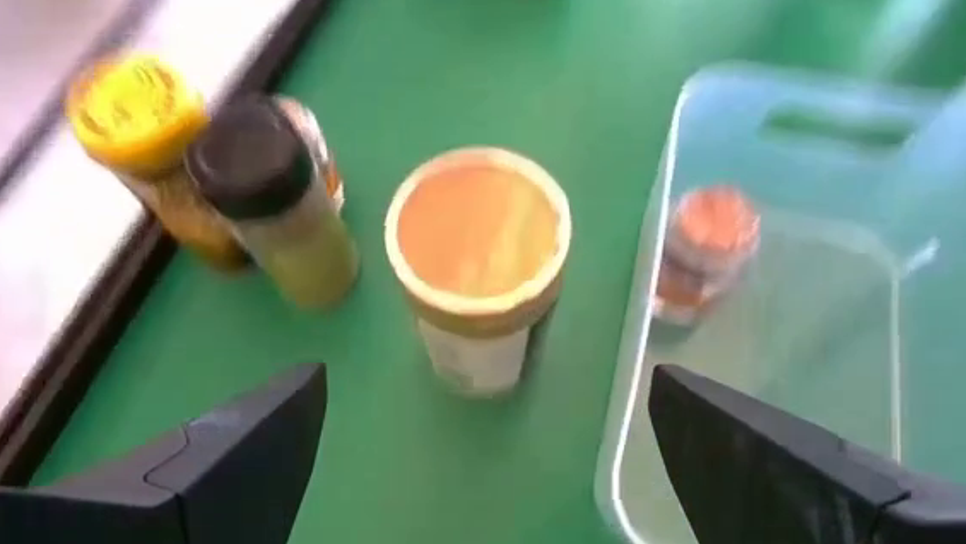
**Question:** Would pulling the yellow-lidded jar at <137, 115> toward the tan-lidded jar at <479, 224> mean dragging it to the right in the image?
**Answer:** Yes

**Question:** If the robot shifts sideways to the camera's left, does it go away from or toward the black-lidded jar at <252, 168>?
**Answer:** Toward

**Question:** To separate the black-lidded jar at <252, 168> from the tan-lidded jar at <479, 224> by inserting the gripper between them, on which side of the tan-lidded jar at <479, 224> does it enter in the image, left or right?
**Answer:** Left

